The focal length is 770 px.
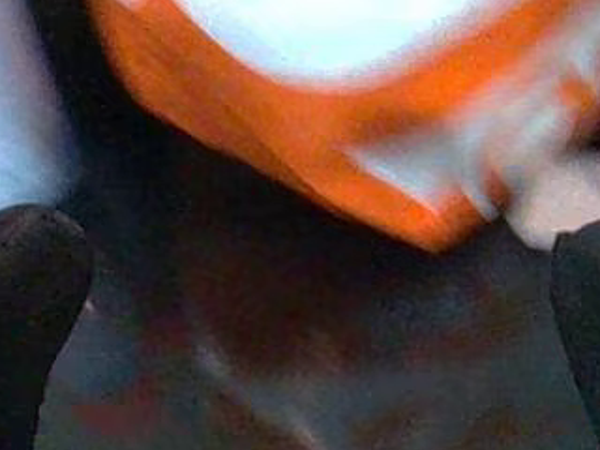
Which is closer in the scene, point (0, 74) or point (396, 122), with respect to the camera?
point (396, 122)

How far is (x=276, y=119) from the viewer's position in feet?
0.898

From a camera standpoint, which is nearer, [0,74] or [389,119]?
[389,119]

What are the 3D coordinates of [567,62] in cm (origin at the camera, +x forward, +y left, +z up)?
(28.8, -10.0, 6.1)

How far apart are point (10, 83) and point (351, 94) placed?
165 mm

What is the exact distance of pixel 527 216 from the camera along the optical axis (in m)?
0.322

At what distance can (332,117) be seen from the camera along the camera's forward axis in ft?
0.861

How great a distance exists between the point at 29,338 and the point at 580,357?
0.065m

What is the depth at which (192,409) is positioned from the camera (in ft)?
0.913

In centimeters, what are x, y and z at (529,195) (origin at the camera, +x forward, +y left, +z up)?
(32.9, -9.7, 1.3)

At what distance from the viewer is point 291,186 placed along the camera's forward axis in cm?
30.0

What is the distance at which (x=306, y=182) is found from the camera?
28.5 cm

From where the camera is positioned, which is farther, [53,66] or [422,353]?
[53,66]

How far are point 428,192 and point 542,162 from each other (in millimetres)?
55

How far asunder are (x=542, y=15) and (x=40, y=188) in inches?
9.55

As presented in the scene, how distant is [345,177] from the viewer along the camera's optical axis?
0.926 ft

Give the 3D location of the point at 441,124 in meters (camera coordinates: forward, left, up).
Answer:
(0.272, -0.050, 0.036)

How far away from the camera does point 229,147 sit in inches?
12.57

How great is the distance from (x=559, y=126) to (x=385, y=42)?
101 millimetres

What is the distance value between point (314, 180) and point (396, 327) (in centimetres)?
6.4

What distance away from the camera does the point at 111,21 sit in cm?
30.9
